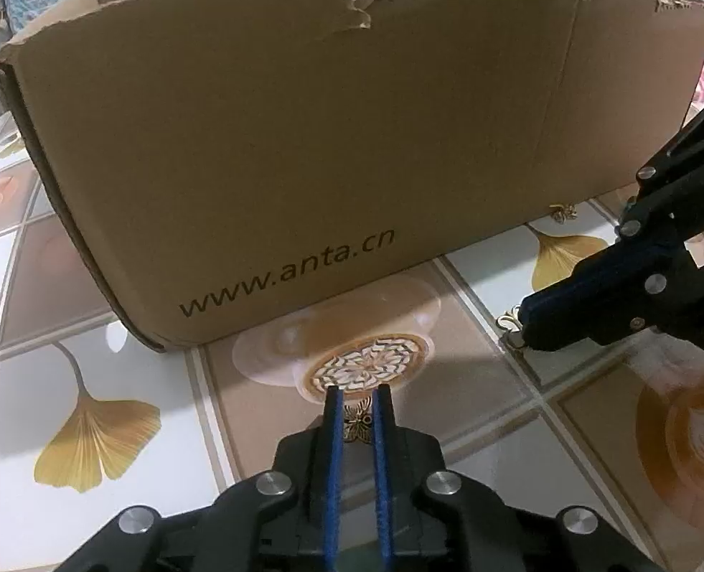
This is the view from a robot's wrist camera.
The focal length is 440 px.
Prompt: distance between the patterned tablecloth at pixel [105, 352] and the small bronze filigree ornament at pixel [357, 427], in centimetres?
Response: 10.1 centimetres

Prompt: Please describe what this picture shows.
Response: The picture shows black gripper jaws with blue inner edges near small ornate metallic pieces on a surface patterned with ginkgo leaves and squares, with a large brown box marked "www.anta.cn" behind them and another black gripper at the right.

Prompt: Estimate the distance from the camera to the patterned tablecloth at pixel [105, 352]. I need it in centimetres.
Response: 15.1 centimetres

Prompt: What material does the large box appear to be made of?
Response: The box appears to be made of brown cardboard.

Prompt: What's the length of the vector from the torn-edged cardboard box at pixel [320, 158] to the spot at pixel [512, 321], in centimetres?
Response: 9.1 centimetres

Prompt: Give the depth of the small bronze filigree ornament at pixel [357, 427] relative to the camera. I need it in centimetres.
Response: 13.1 centimetres

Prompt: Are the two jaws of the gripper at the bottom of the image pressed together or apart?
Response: The two jaws are apart, with a narrow gap between them.

